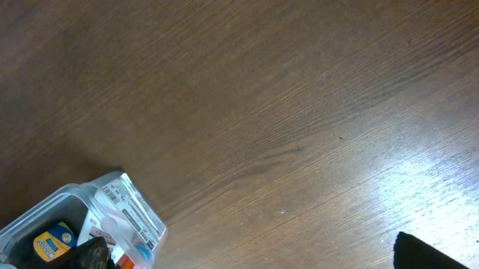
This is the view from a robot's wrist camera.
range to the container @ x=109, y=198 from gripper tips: 24.9 cm
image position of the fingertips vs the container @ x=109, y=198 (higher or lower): lower
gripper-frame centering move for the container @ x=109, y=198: 14.4 cm to the left, 9.8 cm down
